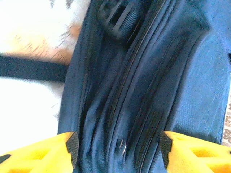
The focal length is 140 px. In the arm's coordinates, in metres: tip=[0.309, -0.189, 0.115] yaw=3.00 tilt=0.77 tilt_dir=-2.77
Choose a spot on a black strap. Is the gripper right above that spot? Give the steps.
Black strap: pixel (32, 68)
Where the gripper would land: (79, 116)
Error right in the image ≈ -0.032 m
Error up in the image ≈ 0.049 m
Image right, in the arm's axes = (cos(yaw), sin(yaw)) = (cos(3.00), sin(3.00)) = (-0.990, 0.141)
Image up, in the arm's axes = (-sin(yaw), cos(yaw)) = (-0.141, -0.990)
Move = error right × image right + error up × image up = -0.032 × (-0.990, 0.141) + 0.049 × (-0.141, -0.990) = (0.025, -0.053) m
Goal = tip + move = (0.309, -0.189) + (0.025, -0.053) = (0.334, -0.242) m
Length of the move = √(0.025² + (-0.053)²) = 0.059 m
Lined up (within 0.02 m)? 0.059 ≥ 0.02, so no
